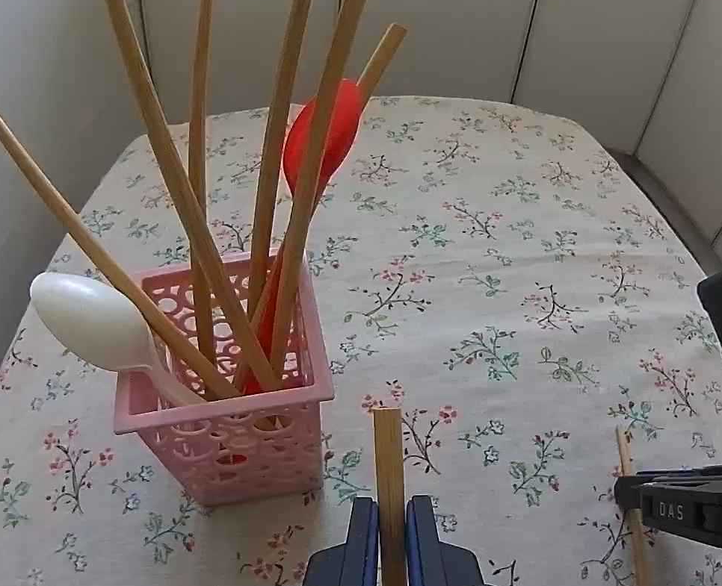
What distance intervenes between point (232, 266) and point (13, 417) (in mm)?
196

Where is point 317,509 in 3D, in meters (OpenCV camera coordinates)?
(-0.024, 0.109, 0.216)

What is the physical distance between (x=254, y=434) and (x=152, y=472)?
0.105m

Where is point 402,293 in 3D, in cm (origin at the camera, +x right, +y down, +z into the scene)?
(2.9, 0.0, 33.0)

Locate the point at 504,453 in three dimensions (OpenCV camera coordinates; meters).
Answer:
(0.082, 0.090, 0.242)

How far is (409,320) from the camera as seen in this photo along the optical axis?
31.1 centimetres

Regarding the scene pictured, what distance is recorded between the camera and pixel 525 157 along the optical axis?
1.579 ft

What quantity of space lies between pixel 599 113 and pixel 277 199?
99.0 centimetres

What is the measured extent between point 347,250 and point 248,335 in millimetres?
197

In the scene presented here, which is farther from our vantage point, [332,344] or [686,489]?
[332,344]

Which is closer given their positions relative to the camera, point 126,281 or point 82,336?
point 82,336

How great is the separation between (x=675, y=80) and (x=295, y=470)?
1248 mm

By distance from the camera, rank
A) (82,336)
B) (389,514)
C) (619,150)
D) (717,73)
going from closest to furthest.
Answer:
(389,514), (82,336), (717,73), (619,150)

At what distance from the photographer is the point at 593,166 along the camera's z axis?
49.2 cm

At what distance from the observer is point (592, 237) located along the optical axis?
0.397 metres

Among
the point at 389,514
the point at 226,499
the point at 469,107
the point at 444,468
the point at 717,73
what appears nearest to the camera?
the point at 389,514

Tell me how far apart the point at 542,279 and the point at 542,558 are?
22.0 centimetres

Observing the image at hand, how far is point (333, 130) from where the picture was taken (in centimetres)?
16.6

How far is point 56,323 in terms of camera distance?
0.133 meters

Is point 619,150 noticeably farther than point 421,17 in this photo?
Yes

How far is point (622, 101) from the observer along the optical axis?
3.229 feet

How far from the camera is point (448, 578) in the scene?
0.256 ft

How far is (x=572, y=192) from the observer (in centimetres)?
44.9
